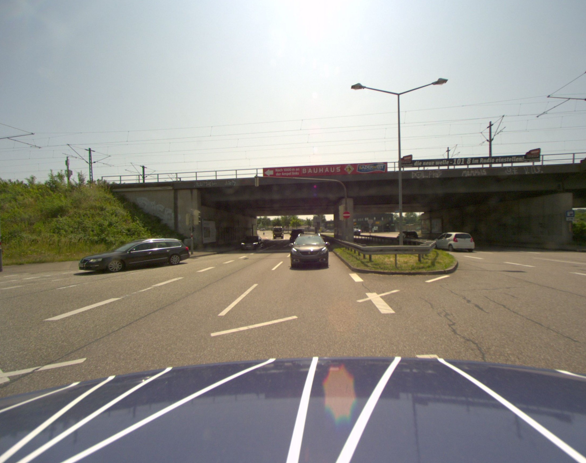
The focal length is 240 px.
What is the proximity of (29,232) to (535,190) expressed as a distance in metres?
43.1

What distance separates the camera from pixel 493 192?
22.0 metres

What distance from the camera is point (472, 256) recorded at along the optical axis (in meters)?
14.8

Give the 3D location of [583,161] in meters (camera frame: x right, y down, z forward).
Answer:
(24.61, -5.95, 18.44)

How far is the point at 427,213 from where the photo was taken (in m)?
45.1

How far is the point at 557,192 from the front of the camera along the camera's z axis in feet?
68.2

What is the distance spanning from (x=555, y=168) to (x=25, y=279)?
1412 inches

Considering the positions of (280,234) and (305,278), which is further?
(280,234)

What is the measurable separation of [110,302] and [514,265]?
1582cm

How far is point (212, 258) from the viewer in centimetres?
1880

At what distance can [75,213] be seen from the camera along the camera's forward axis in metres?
23.1

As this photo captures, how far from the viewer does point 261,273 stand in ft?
34.1

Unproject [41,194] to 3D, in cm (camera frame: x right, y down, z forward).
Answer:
(-2397, -350, 2604)

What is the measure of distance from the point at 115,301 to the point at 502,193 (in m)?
30.7

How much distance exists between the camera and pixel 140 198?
90.5ft

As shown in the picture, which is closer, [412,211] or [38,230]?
[38,230]

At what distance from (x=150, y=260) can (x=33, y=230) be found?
1494cm

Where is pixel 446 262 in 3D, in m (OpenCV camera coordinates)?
(7.06, 1.41, 10.48)

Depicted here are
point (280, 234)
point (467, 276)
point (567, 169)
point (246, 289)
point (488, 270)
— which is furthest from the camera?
point (280, 234)

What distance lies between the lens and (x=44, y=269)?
571 inches

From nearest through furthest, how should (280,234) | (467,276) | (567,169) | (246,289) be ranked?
(246,289)
(467,276)
(567,169)
(280,234)

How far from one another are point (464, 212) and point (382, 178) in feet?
68.1

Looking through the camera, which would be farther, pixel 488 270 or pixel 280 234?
pixel 280 234
